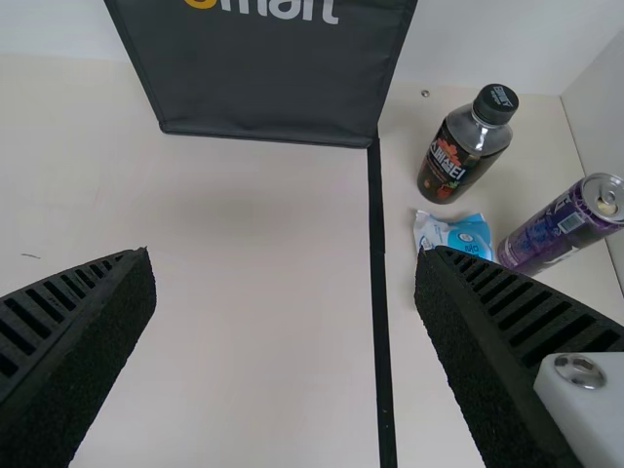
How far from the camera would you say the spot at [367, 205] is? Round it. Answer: 50 centimetres
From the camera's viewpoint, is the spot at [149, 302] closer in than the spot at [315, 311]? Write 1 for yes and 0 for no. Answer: 1
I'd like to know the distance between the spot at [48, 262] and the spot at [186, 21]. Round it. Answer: 31 centimetres
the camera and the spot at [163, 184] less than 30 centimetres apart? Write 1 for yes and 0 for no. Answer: 0
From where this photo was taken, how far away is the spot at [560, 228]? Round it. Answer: 38 centimetres
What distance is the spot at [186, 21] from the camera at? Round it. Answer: 38 centimetres
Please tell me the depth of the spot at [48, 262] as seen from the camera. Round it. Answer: 44 centimetres
